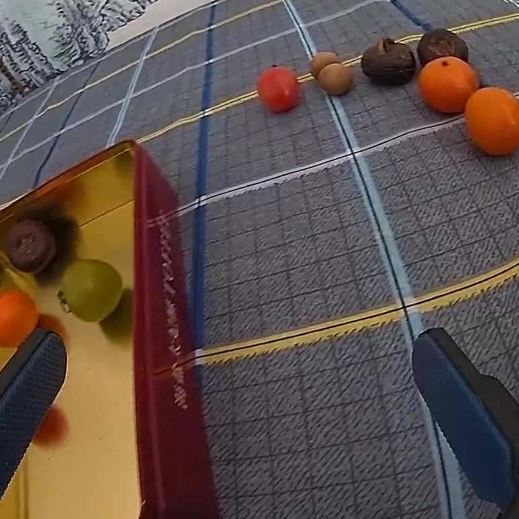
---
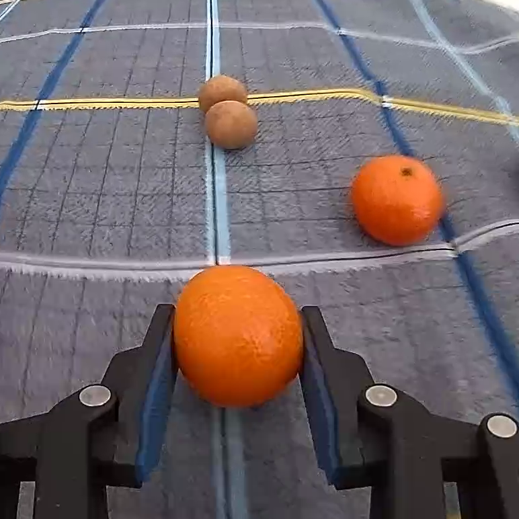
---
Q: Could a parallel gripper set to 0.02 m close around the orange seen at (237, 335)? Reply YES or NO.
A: NO
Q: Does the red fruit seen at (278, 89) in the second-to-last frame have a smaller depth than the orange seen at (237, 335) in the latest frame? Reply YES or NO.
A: NO
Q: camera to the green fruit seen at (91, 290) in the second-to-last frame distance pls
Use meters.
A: about 0.215 m
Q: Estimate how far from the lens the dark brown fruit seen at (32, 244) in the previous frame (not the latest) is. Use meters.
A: about 0.279 m
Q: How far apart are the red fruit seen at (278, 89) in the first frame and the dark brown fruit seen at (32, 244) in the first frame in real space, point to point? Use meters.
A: about 0.213 m
